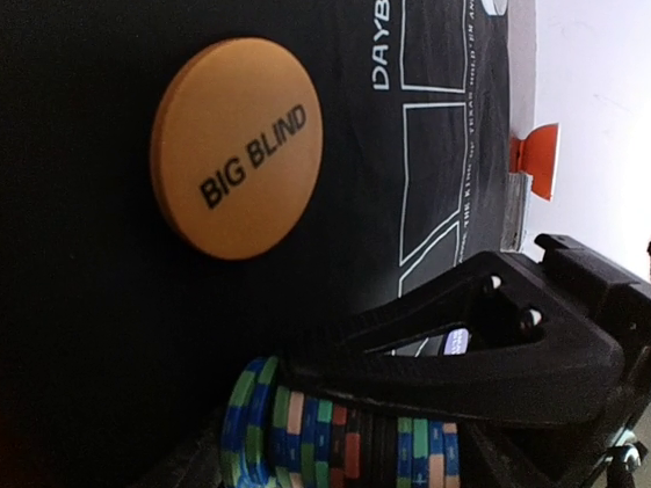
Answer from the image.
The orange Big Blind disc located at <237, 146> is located 74 mm from the end effector's fingertips.
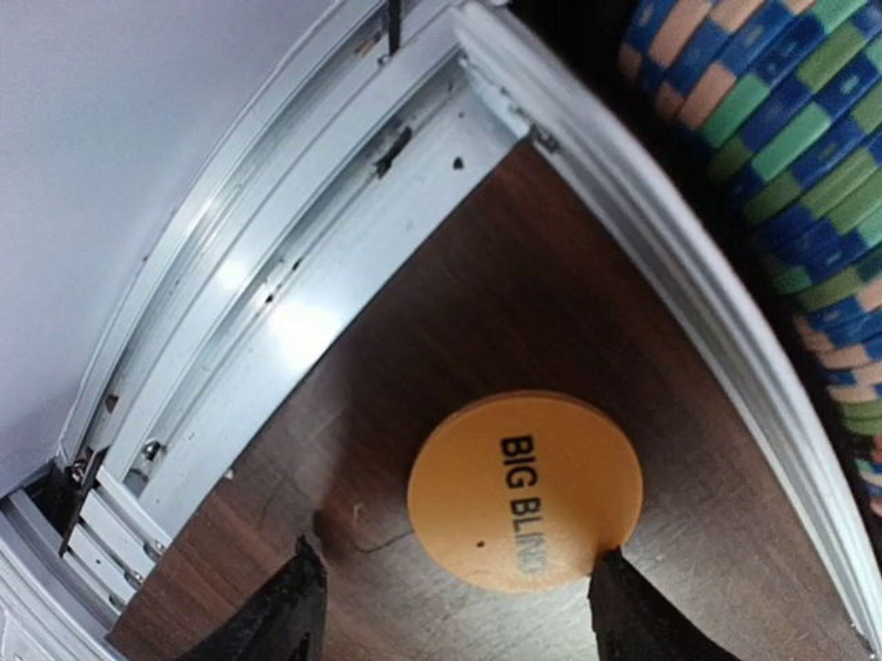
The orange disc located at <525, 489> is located 28 mm from the end effector's fingertips.
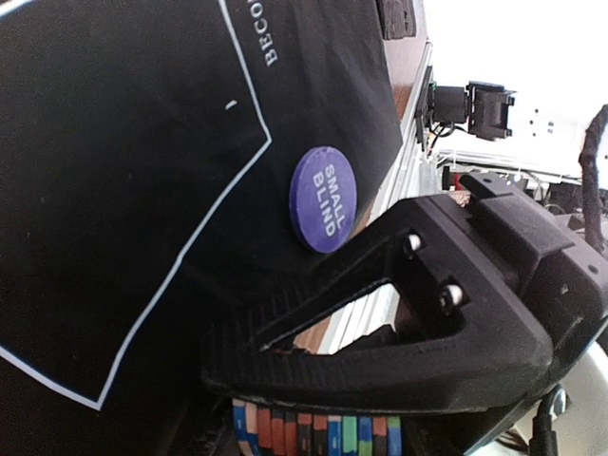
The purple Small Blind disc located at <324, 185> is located 87 mm from the end effector's fingertips.
